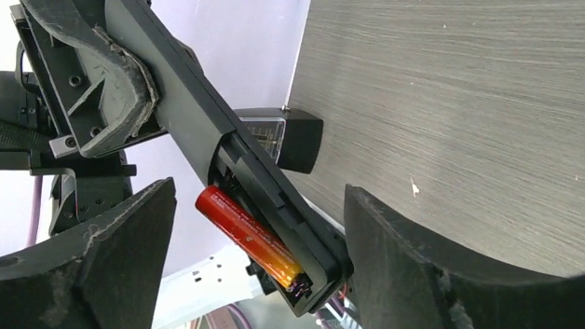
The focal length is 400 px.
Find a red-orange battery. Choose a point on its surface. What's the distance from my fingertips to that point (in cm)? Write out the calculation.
Where the fingertips would meet: at (257, 193), depth ≈ 14.9 cm
Red-orange battery: at (235, 221), depth ≈ 13.1 cm
Ahead = object depth - fingertip depth = 13.1 - 14.9 = -1.8 cm
Right of the fingertips ≈ -0.7 cm
Down from the fingertips ≈ 0.7 cm
Total distance = sqrt(ahead^2 + right^2 + down^2) = sqrt((-1.8)^2 + (-0.7)^2 + 0.7^2) = 2.1 cm
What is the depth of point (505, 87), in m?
0.387
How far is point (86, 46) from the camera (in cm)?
17.7
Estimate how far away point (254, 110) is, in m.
0.649
